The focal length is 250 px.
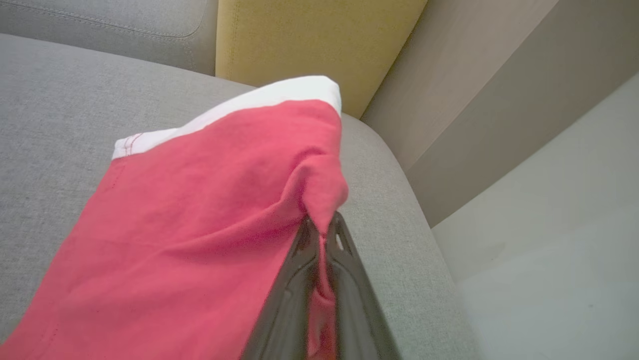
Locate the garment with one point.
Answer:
(199, 219)

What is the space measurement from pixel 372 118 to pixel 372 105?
0.028 meters

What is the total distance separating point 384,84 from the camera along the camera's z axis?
0.496 m

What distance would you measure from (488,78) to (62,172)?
1.501ft

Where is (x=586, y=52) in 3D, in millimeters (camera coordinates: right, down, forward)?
(337, -188, 288)

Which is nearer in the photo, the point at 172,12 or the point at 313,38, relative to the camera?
the point at 313,38

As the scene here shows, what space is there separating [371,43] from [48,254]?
1.522 feet

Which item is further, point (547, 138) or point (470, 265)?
point (470, 265)

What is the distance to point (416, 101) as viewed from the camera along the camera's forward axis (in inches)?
16.73

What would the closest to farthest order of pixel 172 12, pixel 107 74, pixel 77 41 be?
pixel 107 74
pixel 77 41
pixel 172 12

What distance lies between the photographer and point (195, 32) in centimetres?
45.6

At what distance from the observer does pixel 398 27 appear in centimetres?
38.7

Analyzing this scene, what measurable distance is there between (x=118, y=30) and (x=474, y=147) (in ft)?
1.996

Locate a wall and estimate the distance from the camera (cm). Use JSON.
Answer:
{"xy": [524, 99], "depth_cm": 33.7}

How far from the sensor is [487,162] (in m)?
0.434

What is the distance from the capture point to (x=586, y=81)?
32.2cm

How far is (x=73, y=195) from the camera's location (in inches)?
6.50

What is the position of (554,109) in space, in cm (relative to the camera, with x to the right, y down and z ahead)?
(35.4, -13.9, 35.6)

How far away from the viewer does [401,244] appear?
0.272 m
